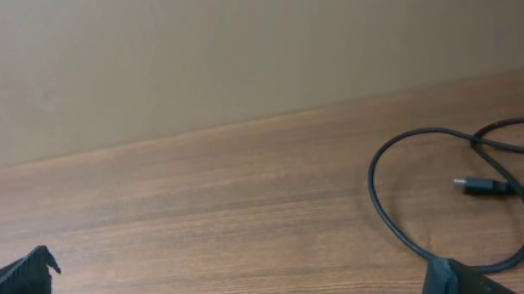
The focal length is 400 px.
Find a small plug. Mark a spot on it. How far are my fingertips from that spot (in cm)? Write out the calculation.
Where the fingertips would meet: at (241, 276), depth ≈ 9.5 cm
Small plug: at (478, 186), depth ≈ 34.9 cm
Forward = object depth - fingertip depth = 34.9 - 9.5 = 25.4 cm
Right of the fingertips ≈ 21.0 cm
Down from the fingertips ≈ 1.4 cm
Distance = √(forward² + right² + down²) = √(25.4² + 21.0² + 1.4²) = 33.0 cm
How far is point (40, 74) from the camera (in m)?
0.655
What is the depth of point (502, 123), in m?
0.442
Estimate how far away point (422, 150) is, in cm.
44.2
